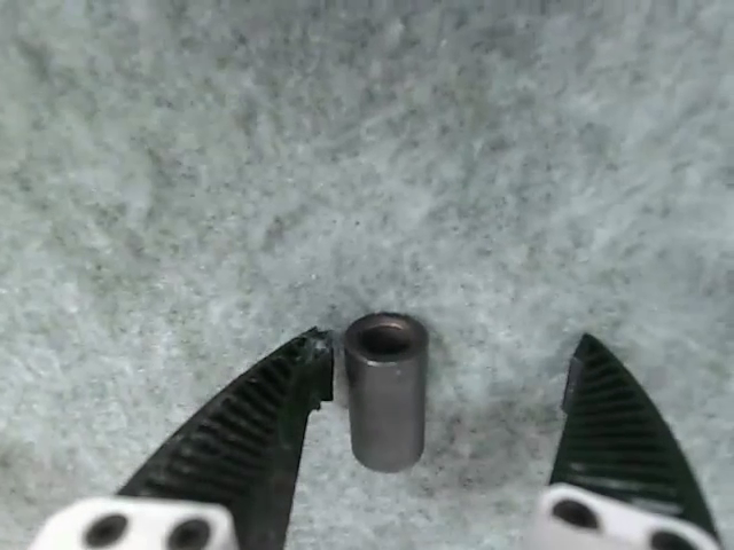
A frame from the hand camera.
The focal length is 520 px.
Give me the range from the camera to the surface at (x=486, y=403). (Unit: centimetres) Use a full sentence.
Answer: The surface at (x=486, y=403) sits 12.4 cm from the camera.
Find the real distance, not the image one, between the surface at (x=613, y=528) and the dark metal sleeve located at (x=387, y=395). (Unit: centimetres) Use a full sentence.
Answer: The dark metal sleeve located at (x=387, y=395) lies at a distance from the surface at (x=613, y=528) of about 4.9 cm.
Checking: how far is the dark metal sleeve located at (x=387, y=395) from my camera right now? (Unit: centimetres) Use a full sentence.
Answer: The dark metal sleeve located at (x=387, y=395) is at a depth of 11.0 cm.
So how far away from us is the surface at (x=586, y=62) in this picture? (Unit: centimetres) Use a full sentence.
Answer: The distance from the camera to the surface at (x=586, y=62) comes out to 8.3 cm.
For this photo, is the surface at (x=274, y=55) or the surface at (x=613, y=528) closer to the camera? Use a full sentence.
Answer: Weighing the surface at (x=274, y=55) against the surface at (x=613, y=528) for camera distance, the nearer is the surface at (x=613, y=528).
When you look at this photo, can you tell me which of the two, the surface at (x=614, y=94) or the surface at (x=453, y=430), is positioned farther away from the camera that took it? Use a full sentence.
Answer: Of the surface at (x=614, y=94) and the surface at (x=453, y=430), the one with the larger depth is the surface at (x=453, y=430).
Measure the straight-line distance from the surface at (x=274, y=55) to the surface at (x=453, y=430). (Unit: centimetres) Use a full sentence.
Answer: The straight-line distance between the surface at (x=274, y=55) and the surface at (x=453, y=430) is 9.5 cm.
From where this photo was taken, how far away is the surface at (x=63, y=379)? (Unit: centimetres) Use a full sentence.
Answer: From where the picture was taken, the surface at (x=63, y=379) is about 13.9 cm away.
